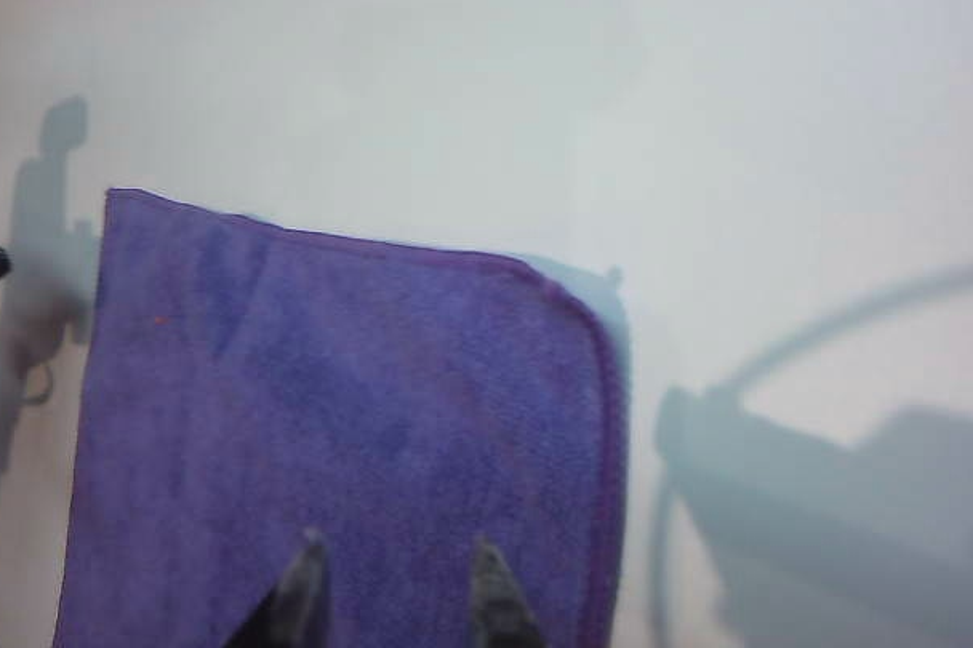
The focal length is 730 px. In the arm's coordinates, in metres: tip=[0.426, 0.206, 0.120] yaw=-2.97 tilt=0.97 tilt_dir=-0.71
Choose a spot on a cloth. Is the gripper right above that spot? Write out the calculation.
Cloth: pixel (407, 400)
Going straight down, the gripper lands at: (683, 485)
Offset right in the picture: about -0.076 m
Offset up in the picture: about 0.013 m
Picture right, in the arm's axes = (cos(yaw), sin(yaw)) = (cos(-2.97), sin(-2.97)) = (-0.985, -0.171)
Picture up, in the arm's axes = (-sin(yaw), cos(yaw)) = (0.171, -0.985)
Move = offset right * picture right + offset up * picture up = -0.076 * (-0.985, -0.171) + 0.013 * (0.171, -0.985) = (0.077, 0.000) m
Target = tip + move = (0.426, 0.206) + (0.077, 0.000) = (0.503, 0.206) m
Distance to move = sqrt(0.077^2 + 0.000^2) = 0.077 m
Lined up (within 0.02 m)? 0.077 >= 0.02, so no
